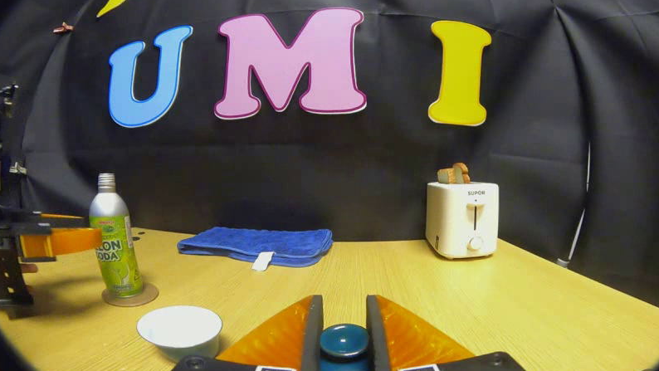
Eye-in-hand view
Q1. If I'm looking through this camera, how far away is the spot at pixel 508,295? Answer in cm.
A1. I'd estimate 29.5 cm.

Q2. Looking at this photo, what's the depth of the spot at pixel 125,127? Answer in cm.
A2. Roughly 67.5 cm from the viewpoint.

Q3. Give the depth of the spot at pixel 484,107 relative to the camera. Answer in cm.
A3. It's roughly 58.6 cm from the lens.

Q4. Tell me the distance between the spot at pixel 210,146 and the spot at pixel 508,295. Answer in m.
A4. It comes to 0.772 m.

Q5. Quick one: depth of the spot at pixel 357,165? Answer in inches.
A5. Its depth is about 26.5 in.

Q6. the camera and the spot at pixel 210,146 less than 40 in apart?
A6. yes

